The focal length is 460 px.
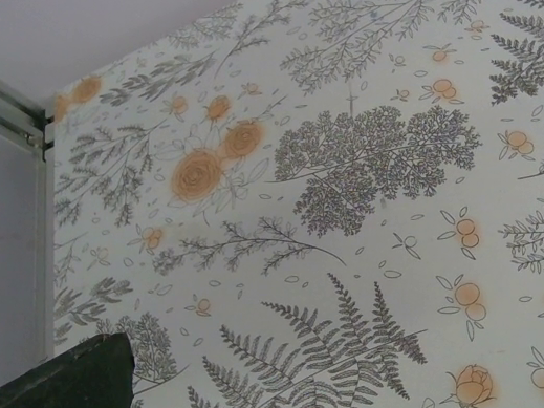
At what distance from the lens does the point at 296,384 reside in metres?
0.245

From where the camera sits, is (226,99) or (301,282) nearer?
(301,282)

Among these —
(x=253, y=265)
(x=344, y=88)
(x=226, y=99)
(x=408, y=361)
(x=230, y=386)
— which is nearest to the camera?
(x=408, y=361)

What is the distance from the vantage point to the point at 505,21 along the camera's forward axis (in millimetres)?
275

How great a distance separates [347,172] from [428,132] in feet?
0.182

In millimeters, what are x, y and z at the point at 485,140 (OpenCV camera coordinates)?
(126, -38, 251)

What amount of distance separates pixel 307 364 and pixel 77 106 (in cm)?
30.2

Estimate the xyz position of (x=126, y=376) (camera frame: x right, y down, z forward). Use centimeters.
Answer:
(-3.0, 3.6, 10.0)

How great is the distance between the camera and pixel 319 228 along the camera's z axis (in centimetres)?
27.5

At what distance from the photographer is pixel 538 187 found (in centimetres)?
22.9

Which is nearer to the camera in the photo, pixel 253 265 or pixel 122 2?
pixel 253 265

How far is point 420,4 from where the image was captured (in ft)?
1.011

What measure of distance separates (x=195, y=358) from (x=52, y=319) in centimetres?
11.8

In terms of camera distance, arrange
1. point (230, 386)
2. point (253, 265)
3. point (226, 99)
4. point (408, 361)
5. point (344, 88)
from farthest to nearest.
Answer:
point (226, 99) > point (344, 88) > point (253, 265) > point (230, 386) > point (408, 361)

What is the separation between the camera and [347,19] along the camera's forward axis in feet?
1.084

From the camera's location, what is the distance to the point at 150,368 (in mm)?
285

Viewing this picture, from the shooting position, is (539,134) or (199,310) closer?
(539,134)

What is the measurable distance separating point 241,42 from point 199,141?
9.0 cm

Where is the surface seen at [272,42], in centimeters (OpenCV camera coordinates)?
(0.1, -12.5, 35.2)

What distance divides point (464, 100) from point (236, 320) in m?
0.193

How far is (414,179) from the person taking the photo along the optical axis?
10.27 inches

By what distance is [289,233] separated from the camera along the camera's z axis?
0.923 ft

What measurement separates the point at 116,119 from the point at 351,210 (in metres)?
0.220
